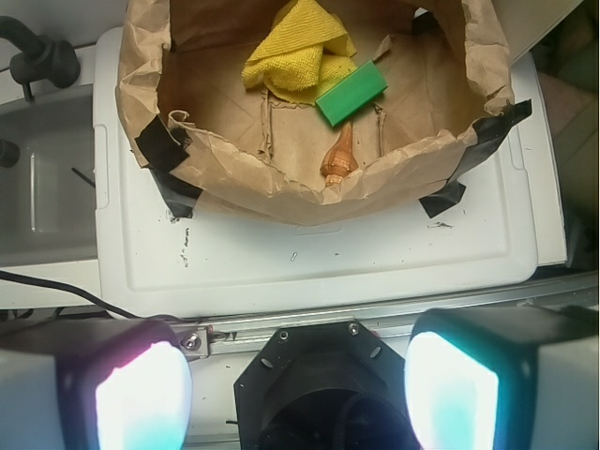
What's the camera's distance to the shell at column 339, row 156? Answer in a sentence.
The shell at column 339, row 156 has a depth from the camera of 0.265m.

Depth check: which is nearer the camera, the surface at column 18, row 237 or the green block at column 351, row 93? Answer in a sentence.
Of the surface at column 18, row 237 and the green block at column 351, row 93, the shallower in depth is the green block at column 351, row 93.

I need to know: is the surface at column 377, row 304 over 0.1m from the camera?
yep

Give me the depth of the metal rail at column 375, row 314. Answer in a sentence.
Along the camera's viewing axis, the metal rail at column 375, row 314 is 0.275m out.

Depth estimate for the surface at column 375, row 136, please. Answer in a sentence.
In camera coordinates, the surface at column 375, row 136 has a depth of 0.289m.

What's the depth of the surface at column 573, row 277 in this frame? Answer in a sentence.
The camera sees the surface at column 573, row 277 at a depth of 0.276m.

